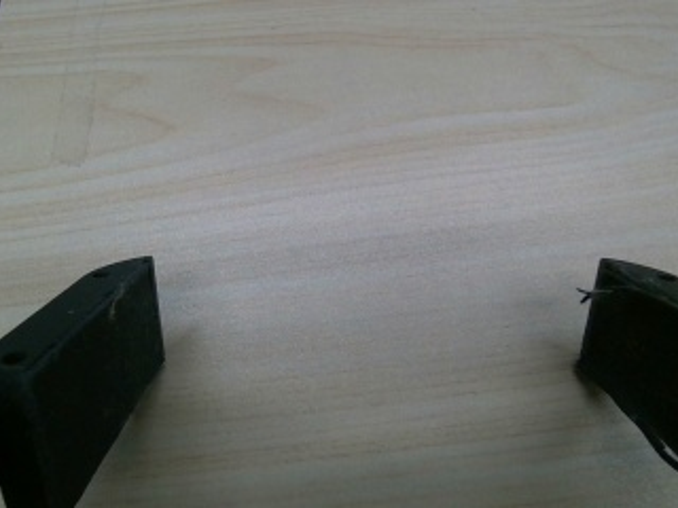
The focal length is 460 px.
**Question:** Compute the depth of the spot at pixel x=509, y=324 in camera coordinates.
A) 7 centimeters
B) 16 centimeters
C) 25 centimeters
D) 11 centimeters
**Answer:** D)

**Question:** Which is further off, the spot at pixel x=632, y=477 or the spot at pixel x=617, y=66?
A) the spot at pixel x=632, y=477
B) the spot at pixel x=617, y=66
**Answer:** B)

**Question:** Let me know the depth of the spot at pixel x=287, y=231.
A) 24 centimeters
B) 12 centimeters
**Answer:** B)

